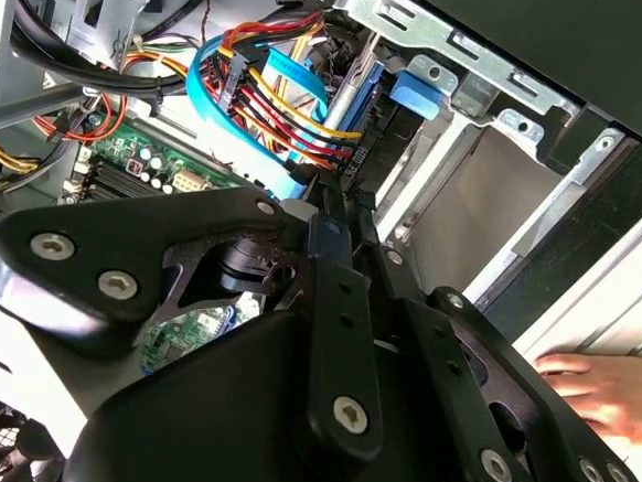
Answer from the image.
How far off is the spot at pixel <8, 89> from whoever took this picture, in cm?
21.7
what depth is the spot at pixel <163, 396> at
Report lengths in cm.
6.1
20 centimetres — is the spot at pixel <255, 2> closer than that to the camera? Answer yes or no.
No
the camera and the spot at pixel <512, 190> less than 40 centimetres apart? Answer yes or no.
Yes
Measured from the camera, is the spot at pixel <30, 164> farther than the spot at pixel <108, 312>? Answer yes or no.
Yes
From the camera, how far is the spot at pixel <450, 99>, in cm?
15.0
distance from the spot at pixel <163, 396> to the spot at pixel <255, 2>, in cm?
27.9
